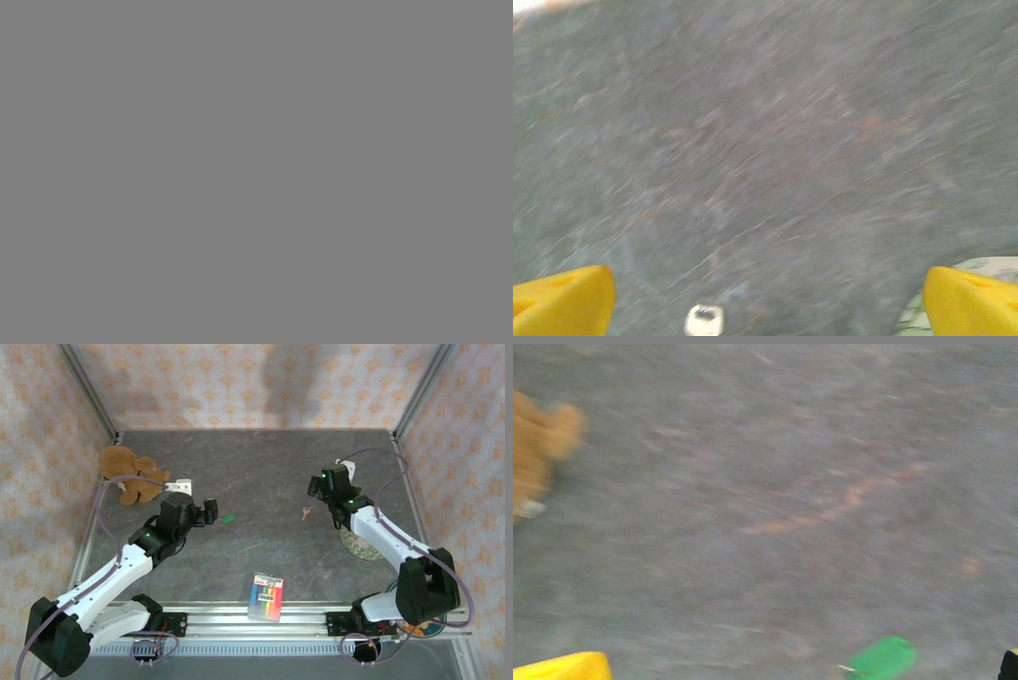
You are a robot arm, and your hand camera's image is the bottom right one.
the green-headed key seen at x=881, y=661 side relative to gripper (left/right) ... Right
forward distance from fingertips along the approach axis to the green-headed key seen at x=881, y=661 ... 136 mm
